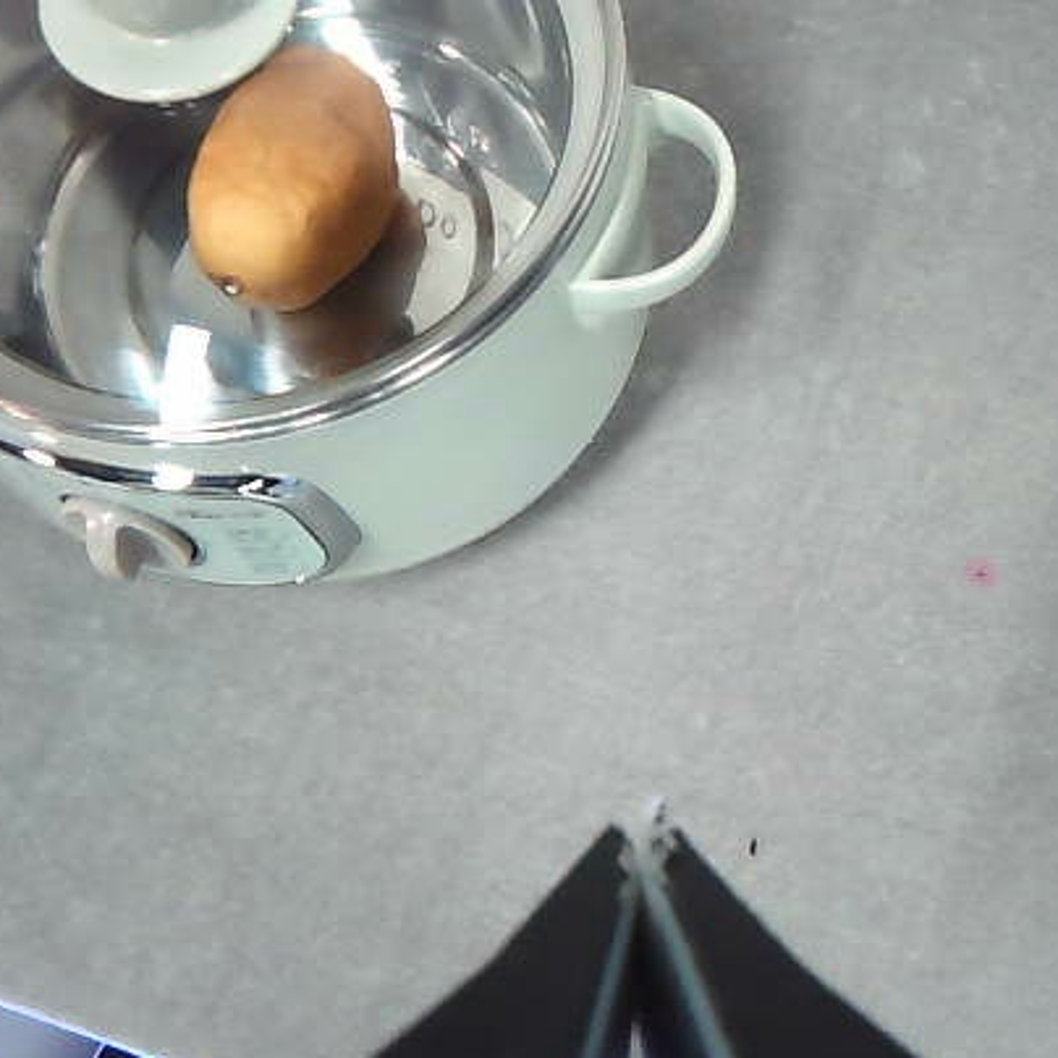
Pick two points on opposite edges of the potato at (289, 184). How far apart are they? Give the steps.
Actual size ≈ 8.4 cm
Edges: (204, 270), (380, 94)
Size in pixels = √((380 − 204)² + (270 − 94)²) = 249 px
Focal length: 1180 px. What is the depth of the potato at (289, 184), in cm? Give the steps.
Distance = focal length × actual size / size in pixels = 1180 × 8.4 / 249 = 39.8 cm
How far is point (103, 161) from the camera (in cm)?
43.9
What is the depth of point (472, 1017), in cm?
8.7
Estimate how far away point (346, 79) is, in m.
0.386
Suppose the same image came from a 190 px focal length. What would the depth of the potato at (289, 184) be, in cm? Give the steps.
Distance = focal length × actual size / size in pixels = 190 × 8.4 / 249 = 6.4 cm
